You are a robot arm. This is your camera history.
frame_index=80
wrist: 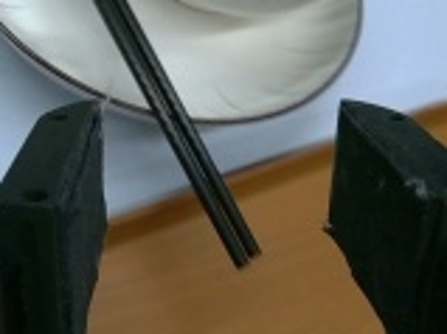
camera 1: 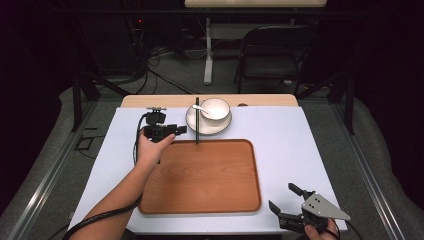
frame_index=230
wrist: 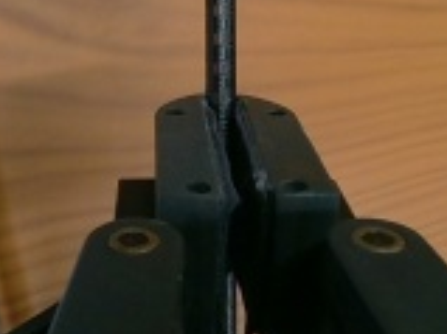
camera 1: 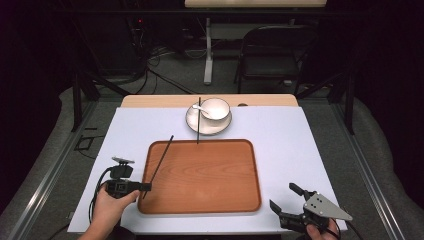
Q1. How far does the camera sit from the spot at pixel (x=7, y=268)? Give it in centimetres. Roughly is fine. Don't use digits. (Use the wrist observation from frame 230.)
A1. Thirteen centimetres

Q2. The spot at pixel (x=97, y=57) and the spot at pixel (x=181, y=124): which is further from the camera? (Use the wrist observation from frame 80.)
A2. The spot at pixel (x=97, y=57)

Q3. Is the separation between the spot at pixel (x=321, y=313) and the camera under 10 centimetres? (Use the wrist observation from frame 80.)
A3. No

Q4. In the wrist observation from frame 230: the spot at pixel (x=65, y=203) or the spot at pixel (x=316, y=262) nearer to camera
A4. The spot at pixel (x=316, y=262)

